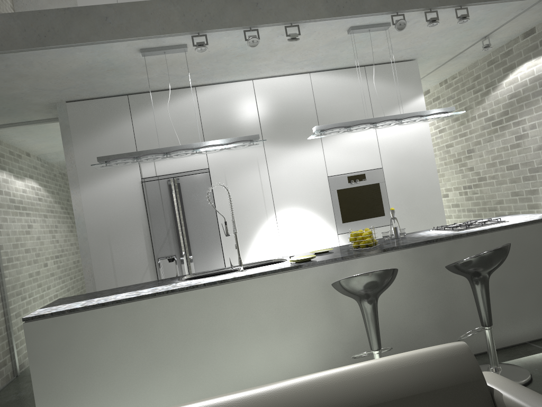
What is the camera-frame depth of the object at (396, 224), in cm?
432.5
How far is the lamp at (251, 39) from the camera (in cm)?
401.3
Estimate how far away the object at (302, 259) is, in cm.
375.8
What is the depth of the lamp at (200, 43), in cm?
394.6
